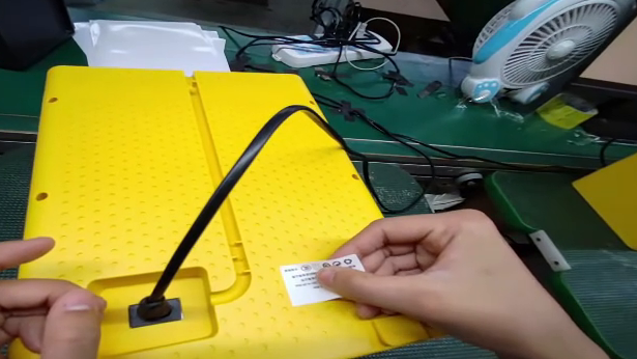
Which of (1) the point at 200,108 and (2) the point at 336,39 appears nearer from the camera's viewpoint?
(1) the point at 200,108

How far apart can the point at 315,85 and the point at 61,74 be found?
46.8 cm

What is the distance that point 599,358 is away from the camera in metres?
0.165

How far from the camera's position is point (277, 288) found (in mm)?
181

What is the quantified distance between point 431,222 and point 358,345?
0.095 m

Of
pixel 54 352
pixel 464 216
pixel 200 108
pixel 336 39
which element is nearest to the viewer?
pixel 54 352

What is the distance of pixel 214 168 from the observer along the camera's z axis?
231 millimetres

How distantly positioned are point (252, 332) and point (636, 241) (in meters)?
0.724

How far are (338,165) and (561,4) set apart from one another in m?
0.619

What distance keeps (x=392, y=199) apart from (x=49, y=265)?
0.446 meters

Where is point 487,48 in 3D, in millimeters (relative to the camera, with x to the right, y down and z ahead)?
(297, -310, 698)

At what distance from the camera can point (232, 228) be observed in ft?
0.663

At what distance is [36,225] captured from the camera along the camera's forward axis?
16.3 cm

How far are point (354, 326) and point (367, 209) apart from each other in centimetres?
10.7

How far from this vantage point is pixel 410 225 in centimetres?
18.6

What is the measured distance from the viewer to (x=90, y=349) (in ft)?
0.337

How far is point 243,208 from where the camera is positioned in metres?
0.213

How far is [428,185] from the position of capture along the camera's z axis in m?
0.812

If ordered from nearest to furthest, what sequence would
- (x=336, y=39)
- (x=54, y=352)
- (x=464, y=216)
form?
(x=54, y=352), (x=464, y=216), (x=336, y=39)

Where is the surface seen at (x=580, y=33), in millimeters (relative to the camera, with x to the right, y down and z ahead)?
(440, -327, 693)

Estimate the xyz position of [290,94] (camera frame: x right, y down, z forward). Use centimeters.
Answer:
(-2.8, -10.7, 32.9)

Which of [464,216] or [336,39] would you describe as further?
[336,39]
